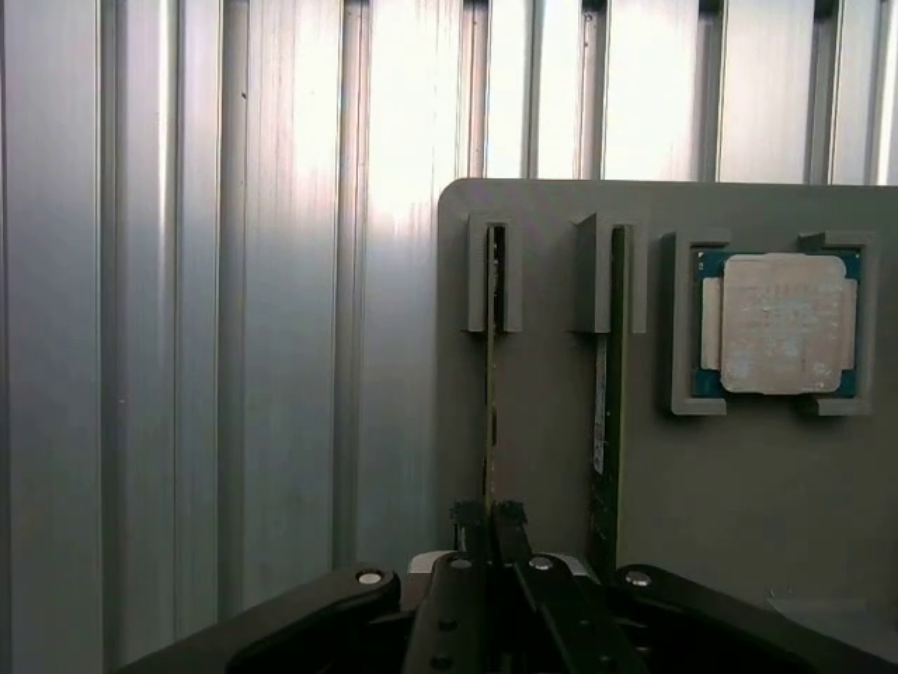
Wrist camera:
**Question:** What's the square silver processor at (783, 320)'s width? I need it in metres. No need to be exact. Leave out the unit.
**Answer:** 0.05

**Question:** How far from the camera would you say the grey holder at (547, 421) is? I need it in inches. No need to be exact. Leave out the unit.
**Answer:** 7

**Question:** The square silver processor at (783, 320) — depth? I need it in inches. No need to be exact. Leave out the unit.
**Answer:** 7

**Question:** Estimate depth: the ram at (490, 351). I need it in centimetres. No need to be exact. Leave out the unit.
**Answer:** 17

